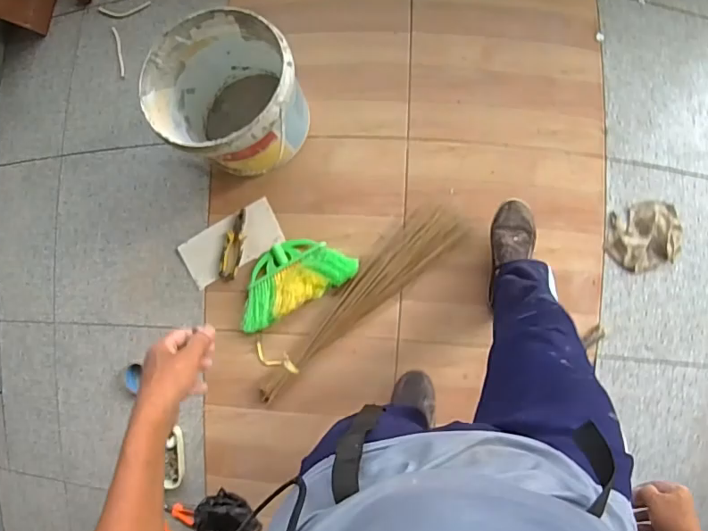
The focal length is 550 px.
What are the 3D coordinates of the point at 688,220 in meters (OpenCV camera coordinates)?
(0.837, -0.150, 1.202)

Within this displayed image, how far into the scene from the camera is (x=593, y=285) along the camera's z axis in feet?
4.060

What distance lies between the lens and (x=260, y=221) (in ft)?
4.420

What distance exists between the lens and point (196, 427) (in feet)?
4.421

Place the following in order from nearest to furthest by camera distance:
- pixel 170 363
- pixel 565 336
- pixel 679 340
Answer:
1. pixel 170 363
2. pixel 565 336
3. pixel 679 340

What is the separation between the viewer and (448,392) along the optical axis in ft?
4.104

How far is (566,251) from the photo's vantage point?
4.141 ft

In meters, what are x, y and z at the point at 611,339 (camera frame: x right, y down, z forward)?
(0.627, 0.160, 1.225)

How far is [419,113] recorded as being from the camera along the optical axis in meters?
1.314

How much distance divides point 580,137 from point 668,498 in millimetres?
939

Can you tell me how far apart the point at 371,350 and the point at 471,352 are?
238 mm

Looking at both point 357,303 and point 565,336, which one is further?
point 357,303

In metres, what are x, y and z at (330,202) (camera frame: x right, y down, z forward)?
(-0.056, -0.154, 1.321)

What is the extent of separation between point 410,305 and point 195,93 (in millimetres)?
733

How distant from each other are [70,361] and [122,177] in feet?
1.766

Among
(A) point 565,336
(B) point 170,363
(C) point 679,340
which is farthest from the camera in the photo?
(C) point 679,340

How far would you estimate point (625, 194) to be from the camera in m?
1.225

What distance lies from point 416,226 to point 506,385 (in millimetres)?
667

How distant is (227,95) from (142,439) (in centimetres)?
105.8

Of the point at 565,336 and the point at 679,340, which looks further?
the point at 679,340

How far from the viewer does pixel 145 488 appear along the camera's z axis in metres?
0.447

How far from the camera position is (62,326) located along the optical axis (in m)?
1.427

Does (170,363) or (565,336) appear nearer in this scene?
(170,363)
